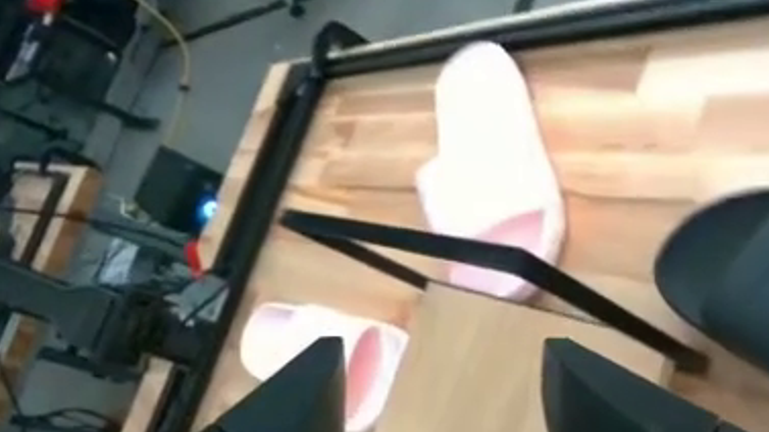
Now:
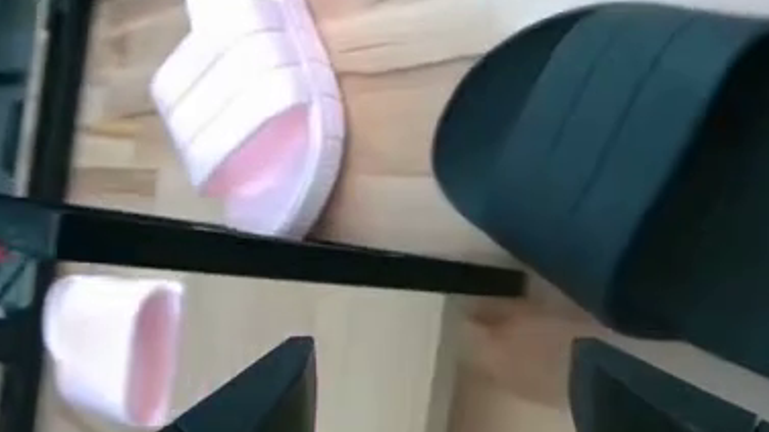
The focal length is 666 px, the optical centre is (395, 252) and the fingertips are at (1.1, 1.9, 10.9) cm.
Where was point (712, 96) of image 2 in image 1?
out of view
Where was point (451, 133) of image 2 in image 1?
[673, 254]
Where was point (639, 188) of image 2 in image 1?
out of view
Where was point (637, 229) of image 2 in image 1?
out of view
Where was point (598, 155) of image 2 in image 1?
out of view
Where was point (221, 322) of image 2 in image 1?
[448, 360]
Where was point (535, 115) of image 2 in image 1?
[753, 254]
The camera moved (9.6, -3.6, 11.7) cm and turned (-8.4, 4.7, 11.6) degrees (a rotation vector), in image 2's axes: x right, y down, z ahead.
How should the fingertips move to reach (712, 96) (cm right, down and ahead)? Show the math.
Same point in image 1: out of view, so can't triangulate
Depth ~ 16.5 cm
Right of the camera = (x - centre x) * depth / focal length = (712 - 395) * 16.5 / 666 = 7.9 cm
Down from the camera = (y - centre y) * depth / focal length = (96 - 252) * 16.5 / 666 = -3.9 cm
Offset = (right, down, depth) - fingertips = (7.9, -3.9, 16.5) - (1.1, 1.9, 10.9) = (6.8, -5.8, 5.6) cm
Is that point where the fingertips would close? no
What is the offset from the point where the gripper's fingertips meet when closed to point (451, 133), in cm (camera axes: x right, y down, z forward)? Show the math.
Same point in image 1: (673, 254)
Lens distortion: small
With the camera's turn undone = (673, 254) rotated by (8.4, -4.7, -11.6) degrees = (600, 108)
Parallax in x = 600 - 451 = 149 px
Pixels from centre = 600 - 395 = 205 px
Depth = (focal length * move right - pixels from centre * move ahead) / parallax = (666 * 9.6 - 205 * 11.7) / 149 = (6393.6 - 2398.5) / 149 = 3995.1 / 149 = 26.8 cm
Right of the camera = (x - centre x) * depth / focal length = (451 - 395) * 26.8 / 666 = 2.3 cm
Down from the camera = (y - centre y) * depth / focal length = (133 - 252) * 26.8 / 666 = -4.8 cm
Offset = (right, down, depth) - fingertips = (2.3, -4.8, 26.8) - (1.1, 1.9, 10.9) = (1.2, -6.7, 15.9) cm
Is that point where the fingertips would close? no
